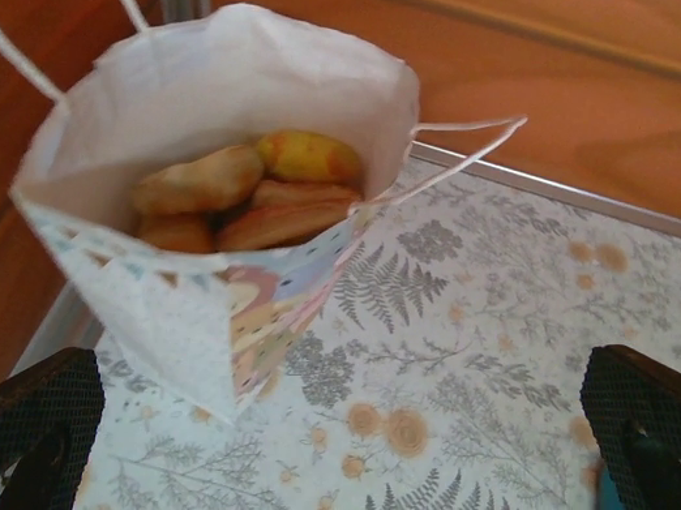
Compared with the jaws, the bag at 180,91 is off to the left.
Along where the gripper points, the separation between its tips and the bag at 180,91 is 28.6 cm.
